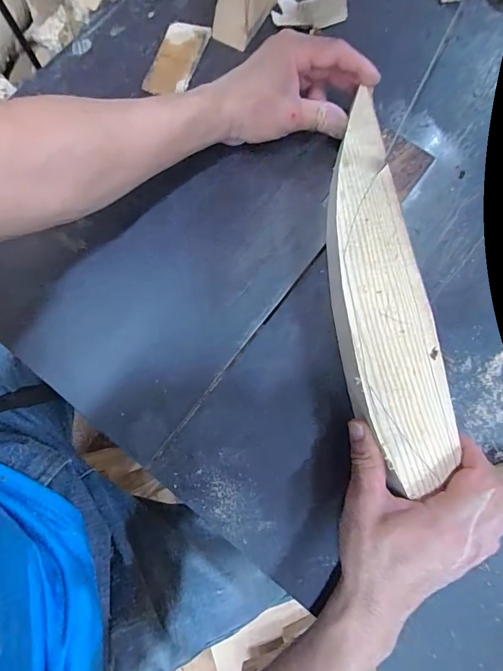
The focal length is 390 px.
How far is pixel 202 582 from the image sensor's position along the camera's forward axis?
421 mm

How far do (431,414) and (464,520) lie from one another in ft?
0.235

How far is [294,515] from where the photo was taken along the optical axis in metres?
0.304

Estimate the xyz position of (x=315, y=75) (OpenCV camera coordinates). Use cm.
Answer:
(5.7, -23.3, 34.4)

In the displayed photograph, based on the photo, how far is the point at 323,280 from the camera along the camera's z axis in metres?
0.345

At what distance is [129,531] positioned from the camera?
42.7 cm

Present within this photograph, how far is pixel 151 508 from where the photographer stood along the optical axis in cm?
46.3

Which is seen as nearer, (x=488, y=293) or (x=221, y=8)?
(x=488, y=293)

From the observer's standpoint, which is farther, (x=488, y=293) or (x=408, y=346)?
(x=488, y=293)

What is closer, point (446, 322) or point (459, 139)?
point (446, 322)

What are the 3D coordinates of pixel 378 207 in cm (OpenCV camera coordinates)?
(10.5, -10.6, 31.7)

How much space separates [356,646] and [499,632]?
0.462ft

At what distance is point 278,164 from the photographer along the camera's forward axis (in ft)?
1.228

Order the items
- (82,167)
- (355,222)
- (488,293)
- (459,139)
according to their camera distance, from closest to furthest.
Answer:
(82,167)
(355,222)
(488,293)
(459,139)

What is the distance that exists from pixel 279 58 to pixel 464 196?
21.1 centimetres

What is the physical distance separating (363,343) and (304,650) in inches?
8.26

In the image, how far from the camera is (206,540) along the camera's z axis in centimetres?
45.4

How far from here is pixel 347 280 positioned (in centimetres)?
30.3

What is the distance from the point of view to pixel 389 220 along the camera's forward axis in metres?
0.314

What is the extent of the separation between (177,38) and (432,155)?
284mm

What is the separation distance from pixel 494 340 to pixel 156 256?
1.016ft

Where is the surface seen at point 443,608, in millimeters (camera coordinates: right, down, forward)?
(149, 211, 298)

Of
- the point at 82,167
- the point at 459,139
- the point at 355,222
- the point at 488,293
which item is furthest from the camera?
the point at 459,139
